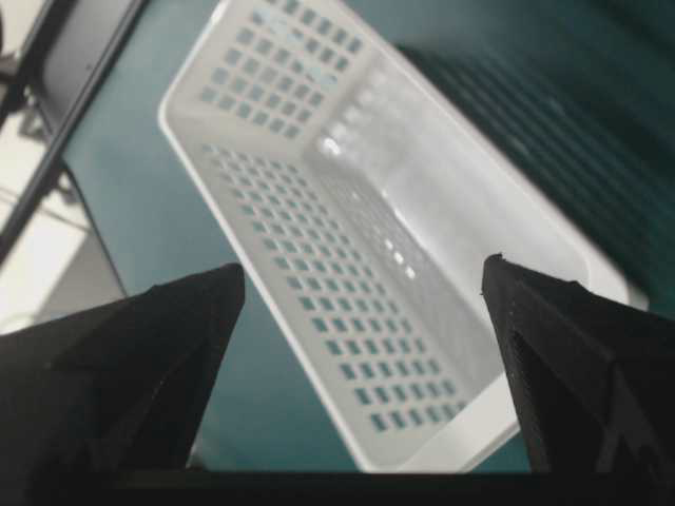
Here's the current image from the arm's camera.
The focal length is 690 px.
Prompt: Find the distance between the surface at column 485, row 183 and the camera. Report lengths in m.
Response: 0.418

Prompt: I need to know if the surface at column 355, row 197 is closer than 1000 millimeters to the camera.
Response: yep

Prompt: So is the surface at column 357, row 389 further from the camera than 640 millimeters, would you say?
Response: nope

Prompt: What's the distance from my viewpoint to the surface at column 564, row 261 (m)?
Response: 0.380

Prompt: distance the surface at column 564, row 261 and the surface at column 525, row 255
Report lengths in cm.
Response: 2.3

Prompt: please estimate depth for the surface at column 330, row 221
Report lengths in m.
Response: 0.473

